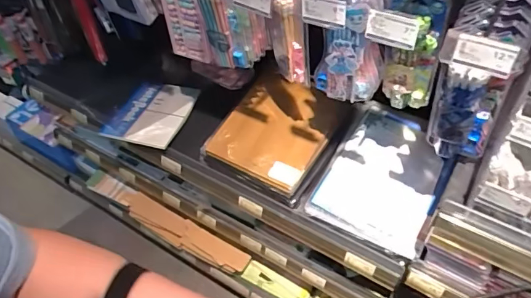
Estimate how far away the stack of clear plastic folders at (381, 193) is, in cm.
97.5
